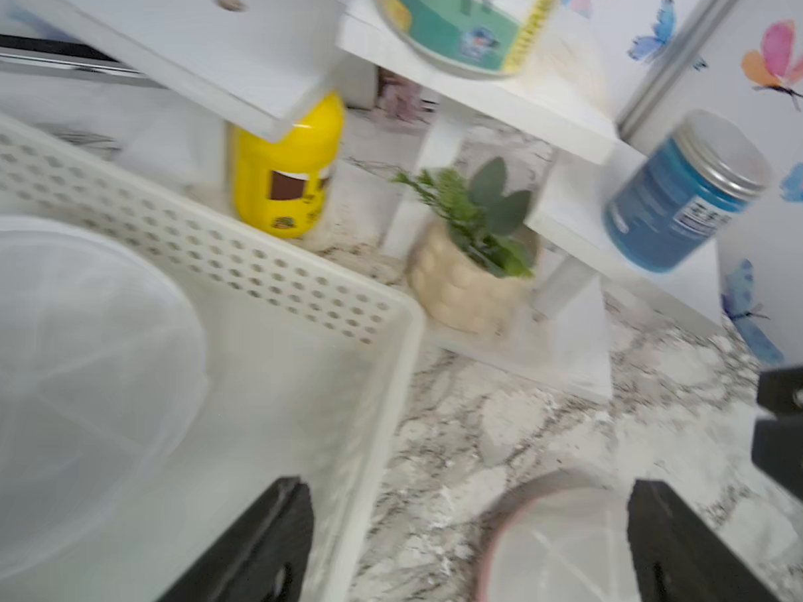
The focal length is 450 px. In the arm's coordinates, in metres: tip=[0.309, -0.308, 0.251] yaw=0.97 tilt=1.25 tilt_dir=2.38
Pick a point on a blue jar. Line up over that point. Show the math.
Blue jar: pixel (679, 192)
Where the gripper would land: (322, 598)
Error right in the picture ≈ 0.145 m
Error up in the picture ≈ 0.173 m
Picture right, in the arm's axes = (cos(yaw), sin(yaw)) = (cos(0.97), sin(0.97)) = (0.565, 0.825)
Picture up, in the arm's axes = (-sin(yaw), cos(yaw)) = (-0.825, 0.565)
Move = error right * picture right + error up * picture up = 0.145 * (0.565, 0.825) + 0.173 * (-0.825, 0.565) = (-0.061, 0.217) m
Target = tip + move = (0.309, -0.308) + (-0.061, 0.217) = (0.248, -0.091) m
Length of the move = sqrt((-0.061)^2 + 0.217^2) = 0.225 m
Lined up before moving (within 0.02 m)? 0.225 >= 0.02, so no
